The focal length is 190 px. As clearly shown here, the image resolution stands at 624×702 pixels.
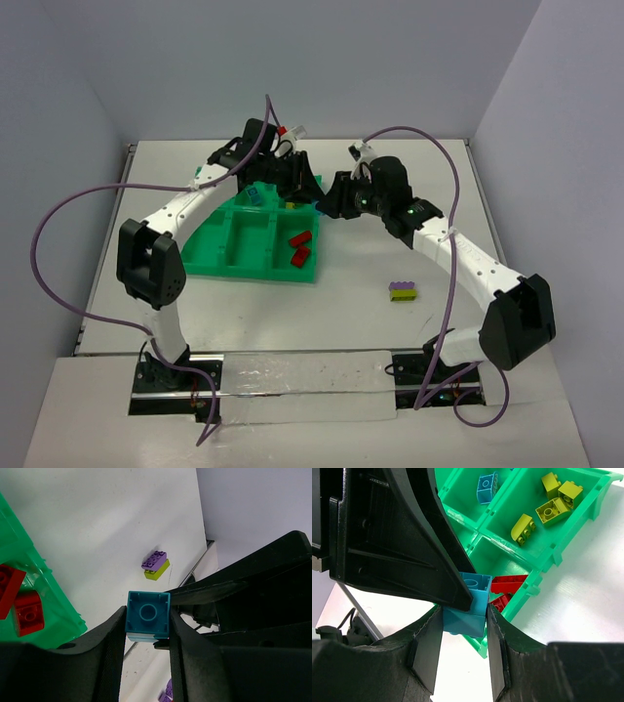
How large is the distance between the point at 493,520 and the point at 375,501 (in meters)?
0.228

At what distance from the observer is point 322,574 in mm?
647

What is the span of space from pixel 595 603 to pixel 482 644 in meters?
0.183

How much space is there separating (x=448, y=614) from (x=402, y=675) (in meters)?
0.076

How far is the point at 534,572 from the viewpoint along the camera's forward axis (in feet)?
0.855

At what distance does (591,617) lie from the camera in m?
0.285

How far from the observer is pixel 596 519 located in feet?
0.987

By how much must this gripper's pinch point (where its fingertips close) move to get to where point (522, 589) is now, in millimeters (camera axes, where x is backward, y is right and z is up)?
(-117, 76, 11)

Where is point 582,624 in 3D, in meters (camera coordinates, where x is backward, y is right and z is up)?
(-0.289, 0.169, -0.062)

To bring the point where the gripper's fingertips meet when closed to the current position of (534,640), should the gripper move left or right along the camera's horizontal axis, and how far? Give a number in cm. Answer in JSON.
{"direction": "right", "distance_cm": 3.1}

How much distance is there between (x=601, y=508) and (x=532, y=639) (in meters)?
0.319

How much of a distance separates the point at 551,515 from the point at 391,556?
28.6 cm

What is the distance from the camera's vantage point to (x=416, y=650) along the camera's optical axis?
0.076 m

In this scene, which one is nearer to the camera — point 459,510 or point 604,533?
point 604,533

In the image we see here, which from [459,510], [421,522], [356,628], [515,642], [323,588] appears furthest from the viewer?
[323,588]

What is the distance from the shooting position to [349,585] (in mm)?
114

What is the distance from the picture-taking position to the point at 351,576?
0.376 feet

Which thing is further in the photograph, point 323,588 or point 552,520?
point 323,588

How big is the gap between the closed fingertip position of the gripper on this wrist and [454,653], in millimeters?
280

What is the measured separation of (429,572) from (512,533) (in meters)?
0.243

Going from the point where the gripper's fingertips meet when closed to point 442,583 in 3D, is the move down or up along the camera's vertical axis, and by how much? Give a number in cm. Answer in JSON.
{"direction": "up", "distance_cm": 1.9}

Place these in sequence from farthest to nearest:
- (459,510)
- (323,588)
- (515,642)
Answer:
1. (323,588)
2. (459,510)
3. (515,642)

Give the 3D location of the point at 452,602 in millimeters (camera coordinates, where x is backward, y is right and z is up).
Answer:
(-128, -13, -12)

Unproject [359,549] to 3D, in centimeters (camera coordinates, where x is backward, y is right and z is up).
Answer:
(-10.8, -6.4, 2.0)

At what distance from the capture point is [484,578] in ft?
0.495

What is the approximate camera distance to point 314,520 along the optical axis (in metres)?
0.099

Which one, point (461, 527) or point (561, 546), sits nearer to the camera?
point (561, 546)
